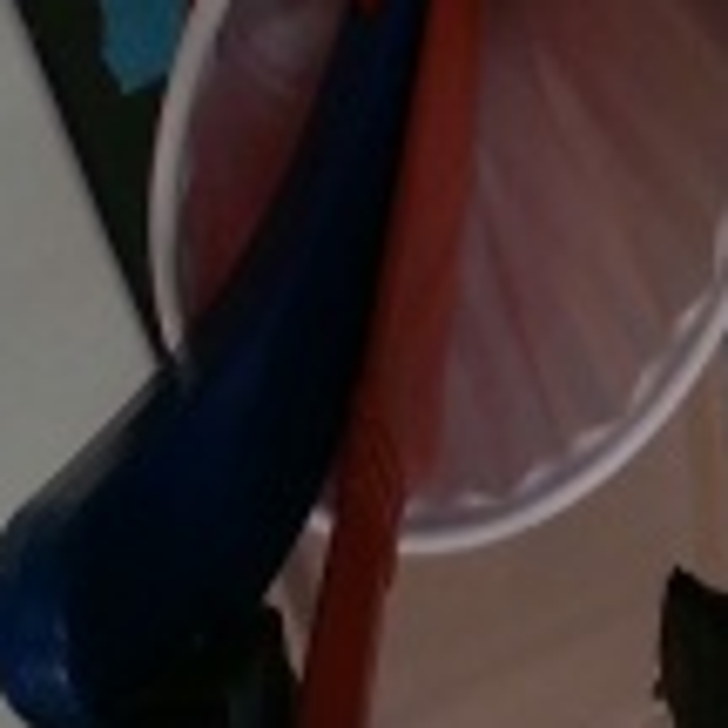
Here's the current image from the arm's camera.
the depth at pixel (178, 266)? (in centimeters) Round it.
Approx. 16 centimeters

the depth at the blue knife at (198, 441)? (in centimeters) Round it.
Approx. 14 centimeters

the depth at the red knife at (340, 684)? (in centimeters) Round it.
Approx. 14 centimeters

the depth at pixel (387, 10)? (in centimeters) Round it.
Approx. 19 centimeters

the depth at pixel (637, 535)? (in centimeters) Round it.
Approx. 36 centimeters

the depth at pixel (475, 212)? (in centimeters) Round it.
Approx. 22 centimeters

